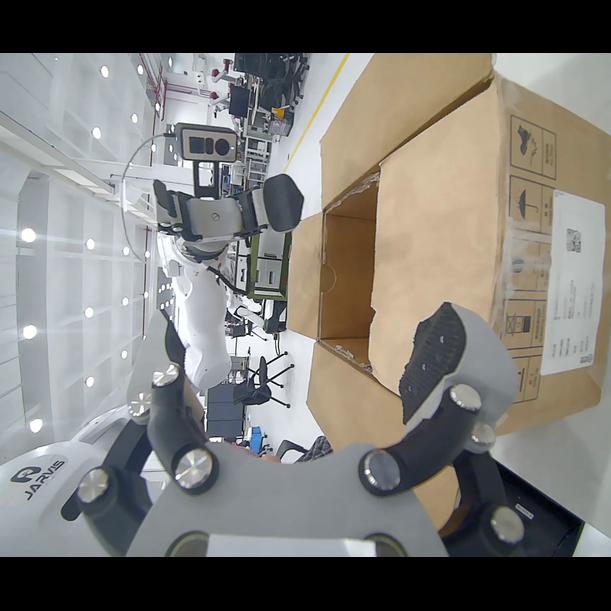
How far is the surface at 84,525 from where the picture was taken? 283 millimeters
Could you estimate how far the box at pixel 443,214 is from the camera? 183 millimeters
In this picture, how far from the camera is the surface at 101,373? 4713 millimeters
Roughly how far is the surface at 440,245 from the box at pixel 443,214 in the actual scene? 24 millimeters
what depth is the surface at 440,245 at 187 millimeters
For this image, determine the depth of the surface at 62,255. 3787 millimeters
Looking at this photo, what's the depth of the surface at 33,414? 3291 millimeters
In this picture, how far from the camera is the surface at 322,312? 482 millimeters
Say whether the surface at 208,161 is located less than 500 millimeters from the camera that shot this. Yes
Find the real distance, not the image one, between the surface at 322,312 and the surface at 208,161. 309 millimeters
